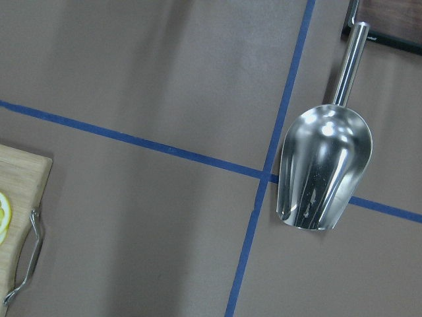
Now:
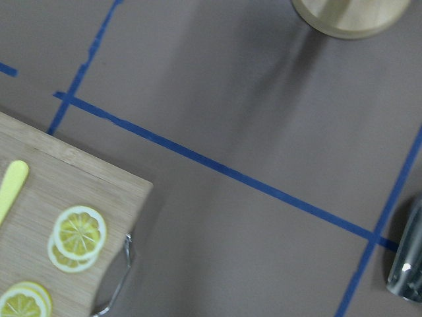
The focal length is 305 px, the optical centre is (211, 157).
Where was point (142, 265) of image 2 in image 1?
[53, 236]
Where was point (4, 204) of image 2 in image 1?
out of view
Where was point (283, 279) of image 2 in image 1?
[186, 228]
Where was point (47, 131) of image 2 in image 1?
out of view
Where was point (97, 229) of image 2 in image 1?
[1, 207]
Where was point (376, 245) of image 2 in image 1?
[268, 183]
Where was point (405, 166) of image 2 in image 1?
[285, 105]
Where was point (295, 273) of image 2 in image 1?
[196, 221]
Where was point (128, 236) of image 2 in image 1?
[33, 211]
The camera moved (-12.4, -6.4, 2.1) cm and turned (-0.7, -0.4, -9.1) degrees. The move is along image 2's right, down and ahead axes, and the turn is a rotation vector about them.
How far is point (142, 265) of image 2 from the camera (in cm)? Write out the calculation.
Match in image 1: (53, 236)
Lens distortion: small
With the camera's turn undone = (53, 236) rotated by (0.7, 0.4, 9.1) degrees = (46, 206)
Shift in x = 46 − 142 = -96 px
Pixels from centre = 46 − 211 = -165 px
Depth = (focal length × move right − pixels from centre × move ahead) / shift = (305 × (-12.4) − (-165) × 2.1) / (-96) = (-3782 − (-346.5)) / (-96) = -3435.5 / (-96) = 35.8 cm
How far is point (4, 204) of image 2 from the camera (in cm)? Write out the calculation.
Match in image 1: out of view, so can't triangulate
Estimated depth ≈ 34.1 cm
